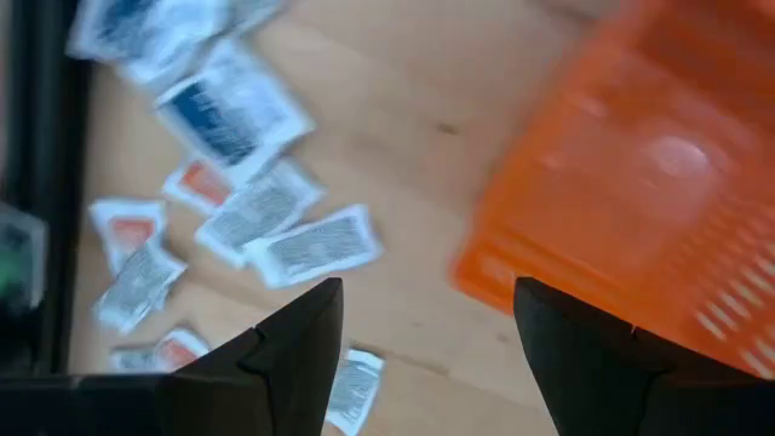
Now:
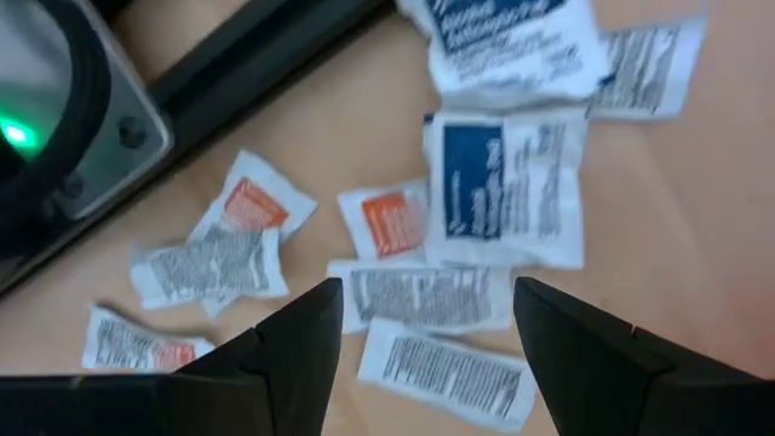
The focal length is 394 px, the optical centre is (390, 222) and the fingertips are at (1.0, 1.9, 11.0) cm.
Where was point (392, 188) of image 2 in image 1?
[185, 162]
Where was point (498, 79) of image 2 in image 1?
[166, 56]
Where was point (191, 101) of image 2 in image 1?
[33, 194]
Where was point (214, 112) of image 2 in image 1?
[48, 191]
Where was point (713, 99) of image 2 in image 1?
out of view
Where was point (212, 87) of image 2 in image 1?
[35, 178]
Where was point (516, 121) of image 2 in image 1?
[200, 72]
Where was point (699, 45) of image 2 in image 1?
out of view
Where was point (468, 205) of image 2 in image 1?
[222, 138]
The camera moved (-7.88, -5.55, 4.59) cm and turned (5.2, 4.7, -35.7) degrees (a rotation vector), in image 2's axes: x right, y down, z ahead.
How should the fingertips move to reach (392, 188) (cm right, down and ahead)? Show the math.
In image 1: (185, 162)
Lens distortion: small
Without the rotation = (185, 162) rotated by (-5.2, -4.7, 35.7) degrees = (215, 75)
Disparity in x = 215 − 392 = -177 px
Pixels from centre = 215 − 390 = -175 px
Depth = (focal length × move right − pixels from centre × move ahead) / disparity = (394 × (-7.88) − (-175) × 4.59) / (-177) = (-3104.72 − (-803.25)) / (-177) = -2301.47 / (-177) = 13.0 cm
Right of the camera = (x − centre x) × depth / focal length = (392 − 390) × 13.0 / 394 = 0.1 cm
Down from the camera = (y − centre y) × depth / focal length = (188 − 222) × 13.0 / 394 = -1.1 cm
From the fingertips = (right, down, depth) − fingertips = (0.1, -1.1, 13.0) − (1.0, 1.9, 11.0) = (-0.9, -3.0, 2.0) cm
Between the fingers? no
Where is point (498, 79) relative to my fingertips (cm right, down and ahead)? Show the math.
In image 1: (166, 56)
Lens distortion: small
Without the rotation = (166, 56) rotated by (-5.2, -4.7, 35.7) degrees = (265, -17)
Disparity in x = 265 − 498 = -233 px
Pixels from centre = 265 − 390 = -125 px
Depth = (focal length × move right − pixels from centre × move ahead) / disparity = (394 × (-7.88) − (-125) × 4.59) / (-233) = (-3104.72 − (-573.75)) / (-233) = -2530.97 / (-233) = 10.9 cm
Right of the camera = (x − centre x) × depth / focal length = (498 − 390) × 10.9 / 394 = 3.0 cm
Down from the camera = (y − centre y) × depth / focal length = (79 − 222) × 10.9 / 394 = -4.0 cm
From the fingertips = (right, down, depth) − fingertips = (3.0, -4.0, 10.9) − (1.0, 1.9, 11.0) = (2.0, -5.9, -0.1) cm
Between the fingers? no
